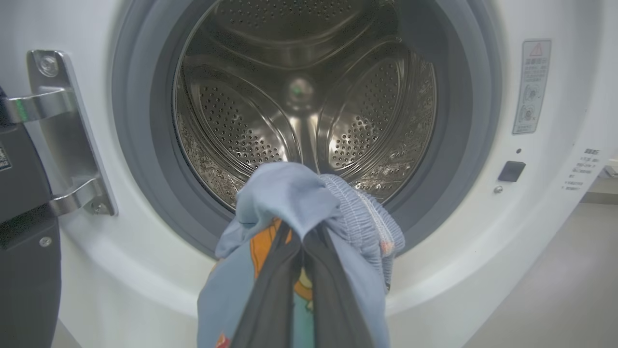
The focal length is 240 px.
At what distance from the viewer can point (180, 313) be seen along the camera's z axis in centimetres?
26.5

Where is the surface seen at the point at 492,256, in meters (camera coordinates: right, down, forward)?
(0.211, 0.101, 0.268)

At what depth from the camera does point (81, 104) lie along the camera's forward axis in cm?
15.9

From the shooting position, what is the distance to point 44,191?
0.512ft

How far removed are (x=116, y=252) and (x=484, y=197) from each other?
37.4cm

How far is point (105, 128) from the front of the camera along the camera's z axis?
6.75 inches

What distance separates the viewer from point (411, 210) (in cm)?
26.7

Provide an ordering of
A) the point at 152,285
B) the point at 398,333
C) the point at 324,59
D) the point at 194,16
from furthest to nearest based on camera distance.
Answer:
the point at 324,59 → the point at 398,333 → the point at 152,285 → the point at 194,16

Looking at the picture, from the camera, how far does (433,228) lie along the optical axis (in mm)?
259

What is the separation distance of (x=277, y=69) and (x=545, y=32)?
0.379 m

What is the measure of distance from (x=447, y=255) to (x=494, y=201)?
82 millimetres

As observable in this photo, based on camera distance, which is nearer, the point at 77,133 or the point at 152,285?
the point at 77,133

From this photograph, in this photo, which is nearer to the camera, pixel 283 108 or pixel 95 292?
pixel 95 292

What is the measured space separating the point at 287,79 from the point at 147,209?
341 millimetres

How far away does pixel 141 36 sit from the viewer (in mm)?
145

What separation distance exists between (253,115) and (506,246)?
447 millimetres

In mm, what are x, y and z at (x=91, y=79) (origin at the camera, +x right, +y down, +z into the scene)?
(-143, -59, 153)

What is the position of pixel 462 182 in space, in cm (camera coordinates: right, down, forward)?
(14.9, 1.4, 22.9)

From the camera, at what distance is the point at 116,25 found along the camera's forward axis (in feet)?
0.462

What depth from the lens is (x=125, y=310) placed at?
256 millimetres

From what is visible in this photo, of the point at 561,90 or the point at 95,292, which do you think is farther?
the point at 95,292

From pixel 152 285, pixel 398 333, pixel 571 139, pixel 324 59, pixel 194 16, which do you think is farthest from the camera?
pixel 324 59

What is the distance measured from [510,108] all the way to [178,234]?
320 millimetres
